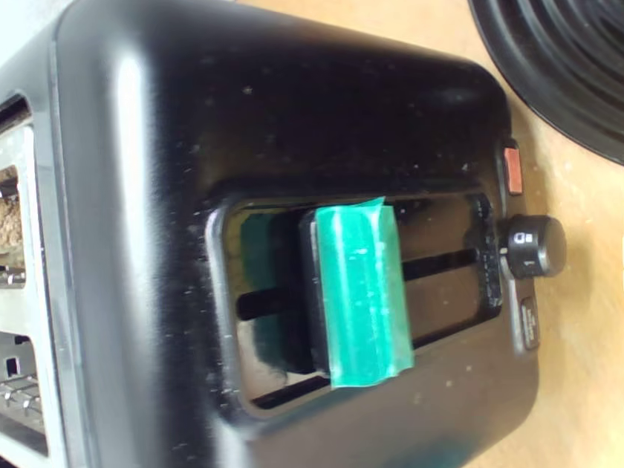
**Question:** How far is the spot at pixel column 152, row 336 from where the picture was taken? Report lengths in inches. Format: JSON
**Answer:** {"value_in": 6.5}

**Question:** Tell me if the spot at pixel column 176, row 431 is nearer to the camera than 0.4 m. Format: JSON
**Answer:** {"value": true}

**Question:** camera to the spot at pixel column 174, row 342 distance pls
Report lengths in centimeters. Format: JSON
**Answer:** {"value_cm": 16.4}

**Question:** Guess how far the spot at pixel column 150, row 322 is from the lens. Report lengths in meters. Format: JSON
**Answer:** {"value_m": 0.164}

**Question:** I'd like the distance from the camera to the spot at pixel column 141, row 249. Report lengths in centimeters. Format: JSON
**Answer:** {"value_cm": 16.4}

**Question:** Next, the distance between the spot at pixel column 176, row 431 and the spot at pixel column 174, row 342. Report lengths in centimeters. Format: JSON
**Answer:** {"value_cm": 2.7}

